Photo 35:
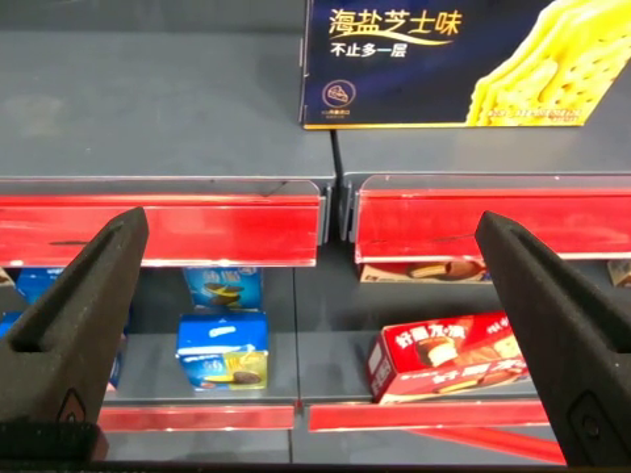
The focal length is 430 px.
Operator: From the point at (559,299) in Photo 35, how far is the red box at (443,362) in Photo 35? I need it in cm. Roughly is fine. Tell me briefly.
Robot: My estimate is 44cm.
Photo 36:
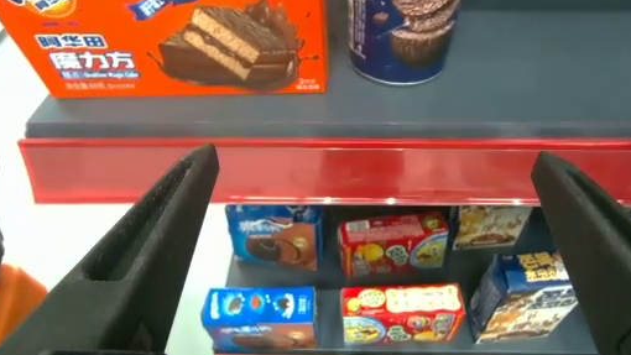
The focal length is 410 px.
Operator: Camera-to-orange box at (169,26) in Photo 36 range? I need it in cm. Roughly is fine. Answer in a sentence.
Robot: The camera is 22cm from the orange box at (169,26) in Photo 36.
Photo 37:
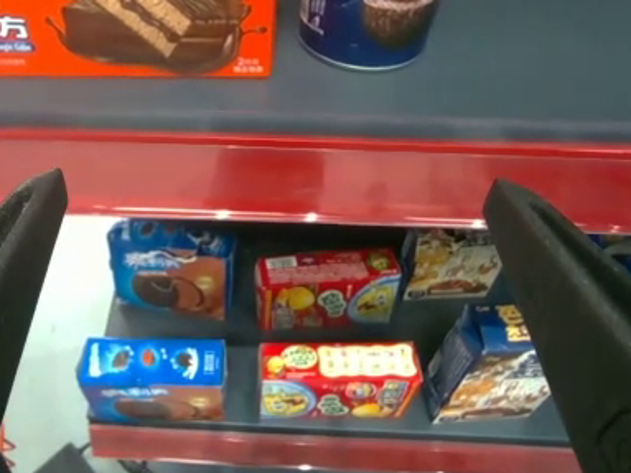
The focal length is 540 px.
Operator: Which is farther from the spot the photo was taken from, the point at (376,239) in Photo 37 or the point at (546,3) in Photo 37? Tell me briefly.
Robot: The more distant is the point at (376,239) in Photo 37.
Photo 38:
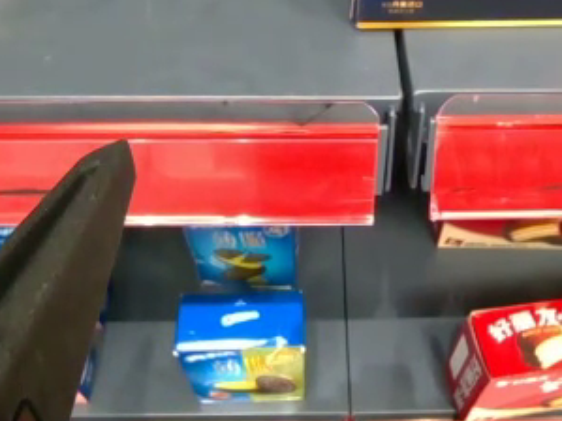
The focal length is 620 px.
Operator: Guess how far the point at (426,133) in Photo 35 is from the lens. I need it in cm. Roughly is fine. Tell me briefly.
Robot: Approximately 23cm.
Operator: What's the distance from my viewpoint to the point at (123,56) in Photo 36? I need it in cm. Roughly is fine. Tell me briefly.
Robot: Close to 24cm.
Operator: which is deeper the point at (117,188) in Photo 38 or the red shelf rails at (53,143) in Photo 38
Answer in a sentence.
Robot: The red shelf rails at (53,143) in Photo 38 is more distant.
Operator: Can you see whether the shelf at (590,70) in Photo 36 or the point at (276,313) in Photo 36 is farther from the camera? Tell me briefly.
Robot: The point at (276,313) in Photo 36 is further away.
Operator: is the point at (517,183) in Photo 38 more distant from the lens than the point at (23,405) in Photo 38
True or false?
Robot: true
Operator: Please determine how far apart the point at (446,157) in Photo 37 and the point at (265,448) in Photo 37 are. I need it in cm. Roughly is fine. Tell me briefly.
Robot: Best guess: 41cm.
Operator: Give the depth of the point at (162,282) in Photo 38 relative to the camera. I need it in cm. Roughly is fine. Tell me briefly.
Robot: Depth: 65cm.
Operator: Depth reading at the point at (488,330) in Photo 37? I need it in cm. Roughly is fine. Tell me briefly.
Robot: Estimated at 47cm.
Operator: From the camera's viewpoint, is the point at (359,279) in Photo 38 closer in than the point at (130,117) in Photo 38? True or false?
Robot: false
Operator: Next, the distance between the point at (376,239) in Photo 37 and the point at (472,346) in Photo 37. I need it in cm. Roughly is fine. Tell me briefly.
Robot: I'd say 16cm.
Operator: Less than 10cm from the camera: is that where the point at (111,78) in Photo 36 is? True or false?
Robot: false
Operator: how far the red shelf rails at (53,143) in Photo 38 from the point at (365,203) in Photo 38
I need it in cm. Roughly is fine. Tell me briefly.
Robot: I get 11cm.
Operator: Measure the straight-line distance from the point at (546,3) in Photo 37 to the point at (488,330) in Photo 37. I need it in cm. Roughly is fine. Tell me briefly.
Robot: They're about 26cm apart.
